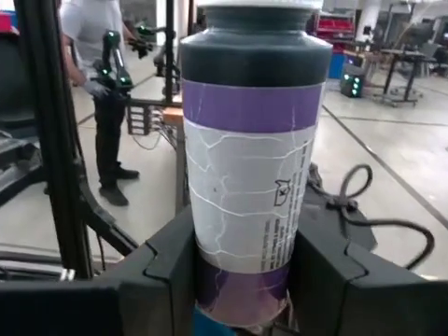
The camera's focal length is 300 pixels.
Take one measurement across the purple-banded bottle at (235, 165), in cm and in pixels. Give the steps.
Real span ≈ 2.9 cm
Endpoints: (187, 165), (309, 165)
Span in pixels = 309 - 187 = 122 px
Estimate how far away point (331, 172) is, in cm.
296.9
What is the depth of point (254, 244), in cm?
7.4
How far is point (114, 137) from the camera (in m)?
2.28
